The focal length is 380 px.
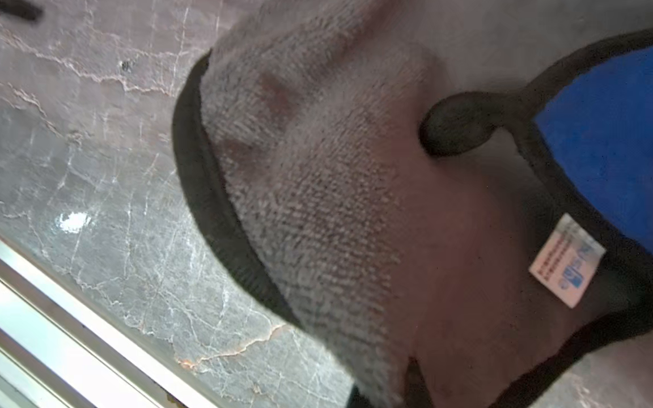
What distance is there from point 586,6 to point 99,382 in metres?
0.306

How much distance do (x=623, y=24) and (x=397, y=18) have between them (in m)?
0.107

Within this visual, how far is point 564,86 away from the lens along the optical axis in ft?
0.523

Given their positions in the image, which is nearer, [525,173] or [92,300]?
[525,173]

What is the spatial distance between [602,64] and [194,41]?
0.675 ft

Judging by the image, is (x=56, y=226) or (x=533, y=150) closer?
(x=533, y=150)

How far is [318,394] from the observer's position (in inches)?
7.94

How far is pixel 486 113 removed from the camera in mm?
156

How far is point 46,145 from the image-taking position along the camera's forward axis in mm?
237

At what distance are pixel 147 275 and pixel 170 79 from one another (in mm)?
98

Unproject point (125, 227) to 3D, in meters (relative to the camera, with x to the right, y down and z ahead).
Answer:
(-0.105, 0.010, 0.226)

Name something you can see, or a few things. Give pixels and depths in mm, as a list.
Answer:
- small white label [567, 268]: 161 mm

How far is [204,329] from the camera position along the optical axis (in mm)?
216

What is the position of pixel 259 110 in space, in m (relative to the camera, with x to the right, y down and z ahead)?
(-0.020, -0.028, 0.123)

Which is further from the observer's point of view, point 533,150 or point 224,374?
point 224,374

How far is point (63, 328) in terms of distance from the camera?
9.39 inches

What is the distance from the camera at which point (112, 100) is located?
225mm

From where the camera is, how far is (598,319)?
0.162m
